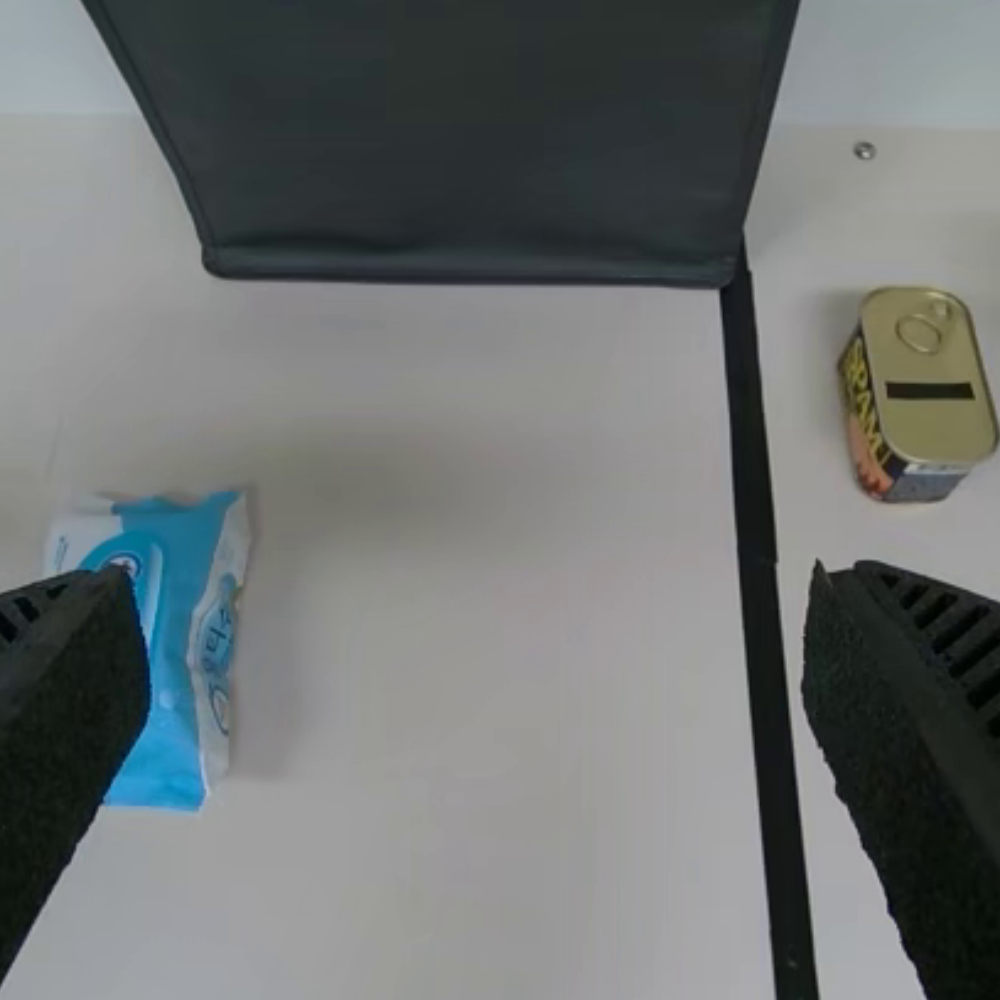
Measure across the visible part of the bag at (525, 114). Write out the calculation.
Actual size ≈ 29.3 cm
Opposite edges: (146, 114), (770, 114)
Size in the image = 770 - 146 = 624 px
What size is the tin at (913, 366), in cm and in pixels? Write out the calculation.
Actual size ≈ 10.9 cm
Opposite edges: (903, 288), (932, 500)
Size in the image = sqrt((932 - 903)^2 + (500 - 288)^2) = 214 px
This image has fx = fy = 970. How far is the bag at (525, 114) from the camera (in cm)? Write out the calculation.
Depth = focal length * actual size / size in the image = 970 * 29.3 / 624 = 45.5 cm
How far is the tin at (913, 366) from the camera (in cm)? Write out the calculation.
Depth = focal length * actual size / size in the image = 970 * 10.9 / 214 = 49.4 cm
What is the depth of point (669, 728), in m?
0.441
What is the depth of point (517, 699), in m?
0.445
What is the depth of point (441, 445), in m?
0.502
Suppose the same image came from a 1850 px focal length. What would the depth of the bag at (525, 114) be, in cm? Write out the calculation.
Depth = focal length * actual size / size in the image = 1850 * 29.3 / 624 = 86.9 cm
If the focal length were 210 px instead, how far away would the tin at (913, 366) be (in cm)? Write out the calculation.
Depth = focal length * actual size / size in the image = 210 * 10.9 / 214 = 10.7 cm
